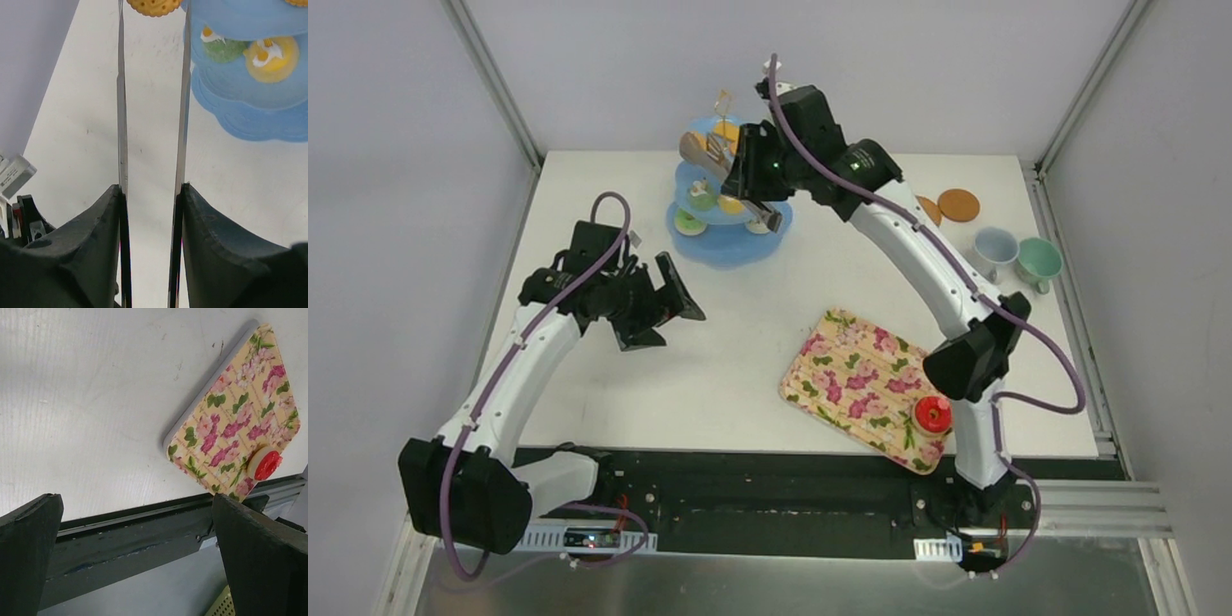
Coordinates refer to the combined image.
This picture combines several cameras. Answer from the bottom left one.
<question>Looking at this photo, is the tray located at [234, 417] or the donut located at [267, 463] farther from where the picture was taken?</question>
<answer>donut</answer>
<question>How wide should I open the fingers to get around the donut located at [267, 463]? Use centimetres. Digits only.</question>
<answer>6.8</answer>
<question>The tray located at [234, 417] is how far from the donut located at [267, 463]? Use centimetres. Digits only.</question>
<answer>13.7</answer>
